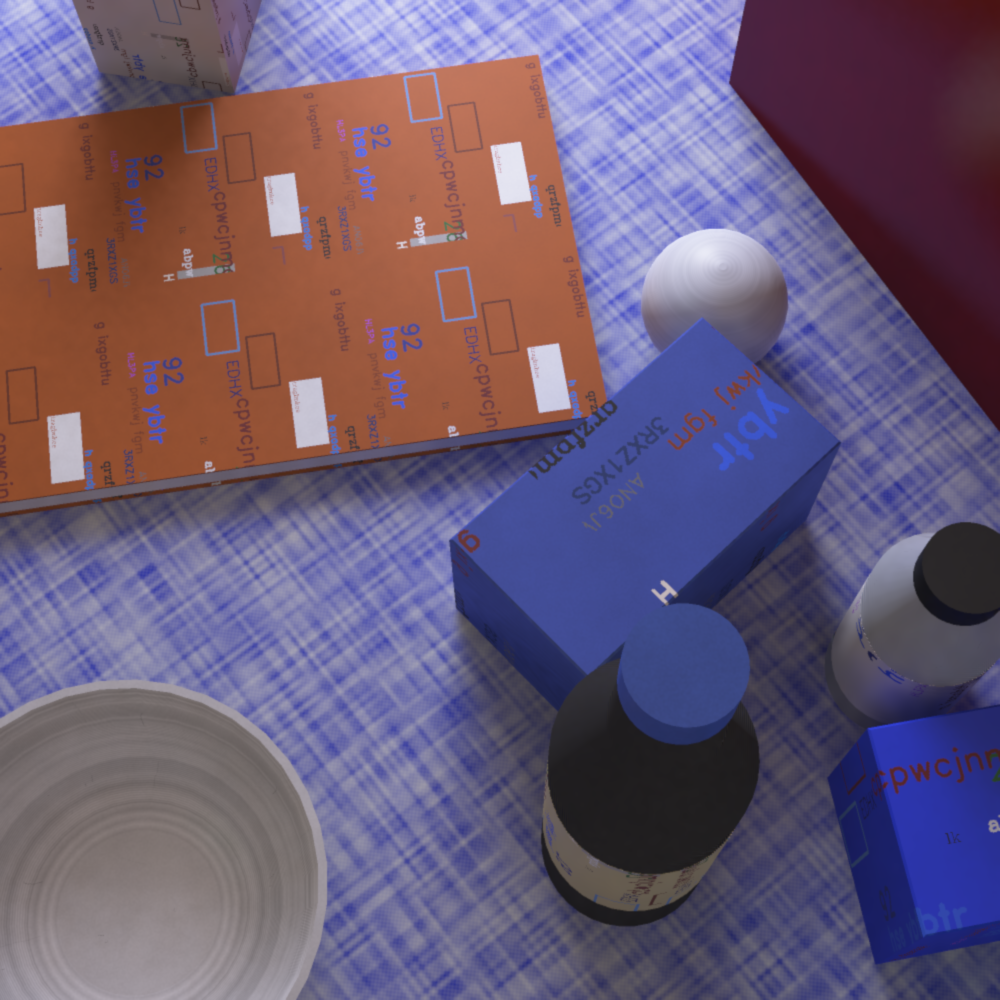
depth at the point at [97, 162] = 700 millimetres
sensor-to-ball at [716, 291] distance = 630 millimetres
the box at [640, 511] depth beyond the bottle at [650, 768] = 144 millimetres
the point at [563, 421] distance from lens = 660 millimetres
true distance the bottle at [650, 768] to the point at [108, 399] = 317 millimetres
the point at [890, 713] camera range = 598 millimetres
